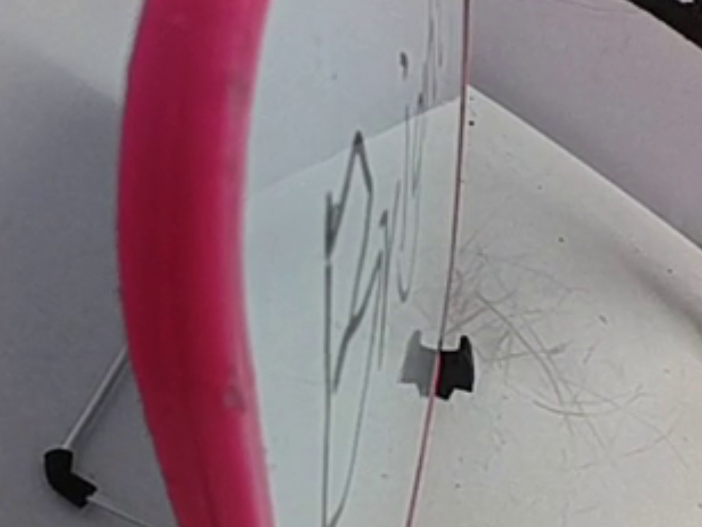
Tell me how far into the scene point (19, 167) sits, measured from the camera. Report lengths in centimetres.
39.0 centimetres
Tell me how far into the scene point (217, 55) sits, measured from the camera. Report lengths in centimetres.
4.2 centimetres
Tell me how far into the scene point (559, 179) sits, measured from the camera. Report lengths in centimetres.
67.5 centimetres
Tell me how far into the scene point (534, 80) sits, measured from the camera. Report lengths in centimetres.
72.6 centimetres
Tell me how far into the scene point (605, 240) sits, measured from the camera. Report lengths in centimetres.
63.9 centimetres
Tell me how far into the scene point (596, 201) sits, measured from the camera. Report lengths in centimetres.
68.1 centimetres
